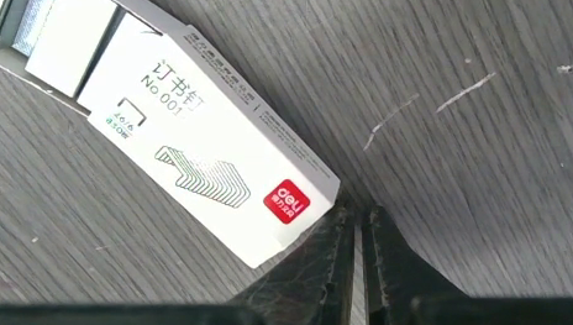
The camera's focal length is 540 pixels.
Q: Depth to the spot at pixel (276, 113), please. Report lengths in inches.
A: 5.4 inches.
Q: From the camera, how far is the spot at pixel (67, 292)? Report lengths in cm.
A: 17.9 centimetres.
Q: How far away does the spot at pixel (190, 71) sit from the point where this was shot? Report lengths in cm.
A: 12.1 centimetres.
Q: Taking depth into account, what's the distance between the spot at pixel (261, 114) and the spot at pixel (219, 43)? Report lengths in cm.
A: 2.2 centimetres.
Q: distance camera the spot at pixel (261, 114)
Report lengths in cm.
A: 12.9 centimetres.
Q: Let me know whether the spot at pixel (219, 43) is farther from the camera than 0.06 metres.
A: Yep.
